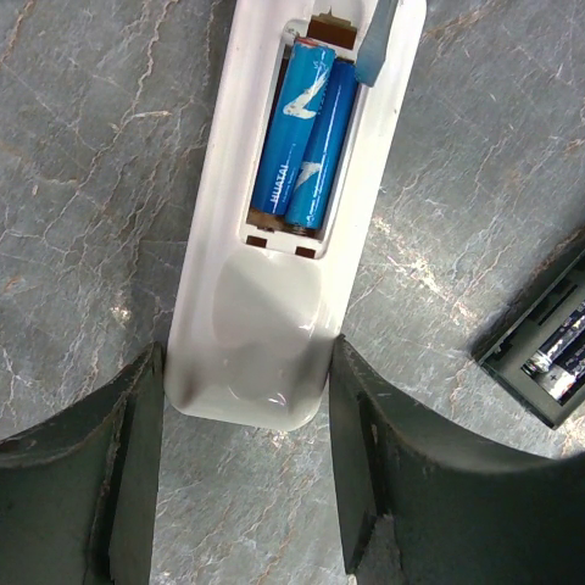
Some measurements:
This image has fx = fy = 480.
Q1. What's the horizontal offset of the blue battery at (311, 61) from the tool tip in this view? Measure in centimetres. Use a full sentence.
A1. Measured sideways from the fingers, the position of the blue battery at (311, 61) is 1.6 cm right.

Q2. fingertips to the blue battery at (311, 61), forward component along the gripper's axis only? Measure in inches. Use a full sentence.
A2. Along the tool axis, the blue battery at (311, 61) sits beyond the tool tip by 1.5 in.

